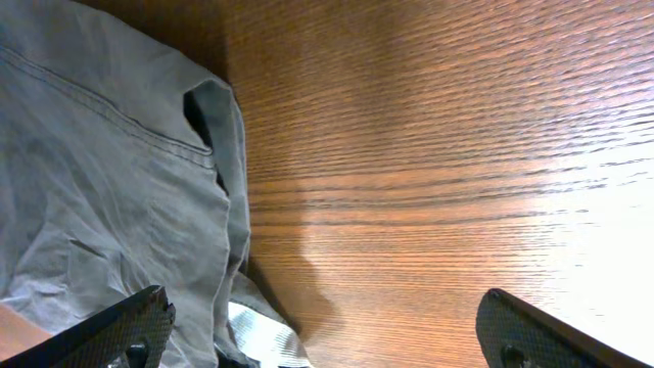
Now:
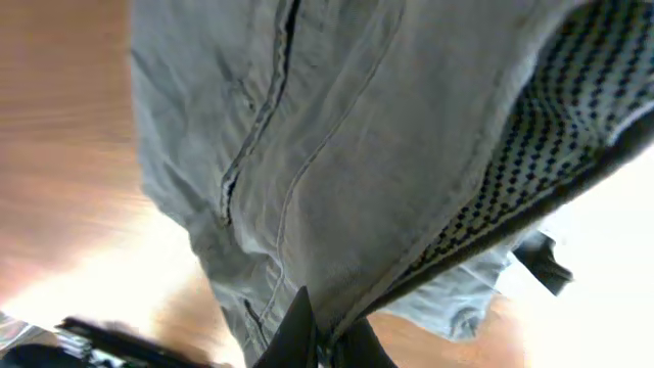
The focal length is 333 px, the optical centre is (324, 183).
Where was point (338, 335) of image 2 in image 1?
on the gripper
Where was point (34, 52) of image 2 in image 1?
out of view
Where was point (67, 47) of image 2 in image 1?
out of view
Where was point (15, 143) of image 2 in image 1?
out of view
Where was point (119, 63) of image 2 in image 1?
out of view
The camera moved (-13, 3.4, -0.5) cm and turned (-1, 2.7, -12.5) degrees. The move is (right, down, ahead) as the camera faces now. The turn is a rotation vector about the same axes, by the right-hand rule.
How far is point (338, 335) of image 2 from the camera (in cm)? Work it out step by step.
In image 1: it moves with the camera, so can't triangulate
Depth ≈ 6.6 cm
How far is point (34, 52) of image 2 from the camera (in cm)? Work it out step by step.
In image 1: out of view, so can't triangulate
Depth ≈ 32.5 cm
